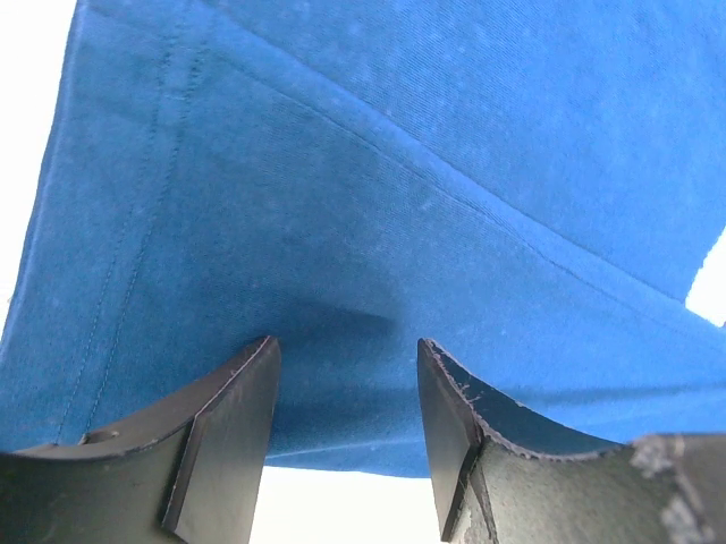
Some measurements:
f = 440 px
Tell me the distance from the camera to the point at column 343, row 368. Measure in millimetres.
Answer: 157 mm.
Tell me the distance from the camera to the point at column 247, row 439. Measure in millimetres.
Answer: 110 mm.
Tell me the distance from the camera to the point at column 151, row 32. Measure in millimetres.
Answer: 107 mm.
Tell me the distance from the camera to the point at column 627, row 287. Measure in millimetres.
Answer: 196 mm.
